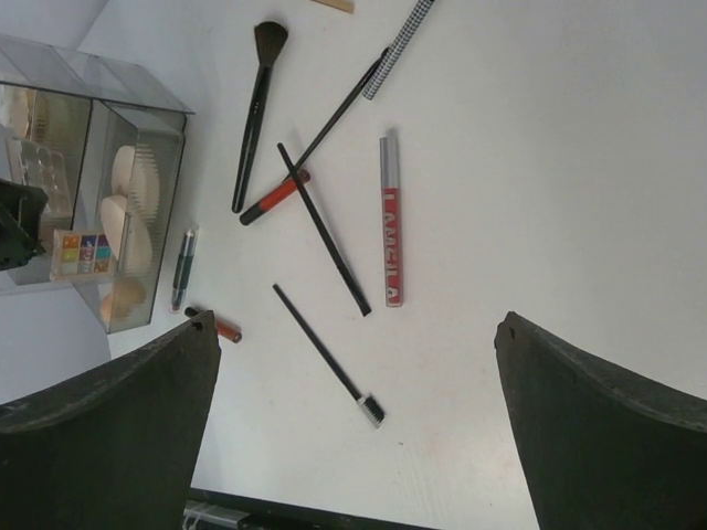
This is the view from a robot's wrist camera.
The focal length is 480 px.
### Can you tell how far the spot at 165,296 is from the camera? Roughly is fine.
About 65 centimetres from the camera.

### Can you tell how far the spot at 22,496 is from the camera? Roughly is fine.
About 6 centimetres from the camera.

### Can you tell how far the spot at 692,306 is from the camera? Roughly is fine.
About 25 centimetres from the camera.

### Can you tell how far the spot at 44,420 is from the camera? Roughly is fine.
About 7 centimetres from the camera.

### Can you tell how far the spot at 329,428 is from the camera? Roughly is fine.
About 45 centimetres from the camera.

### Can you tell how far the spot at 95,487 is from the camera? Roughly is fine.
About 8 centimetres from the camera.

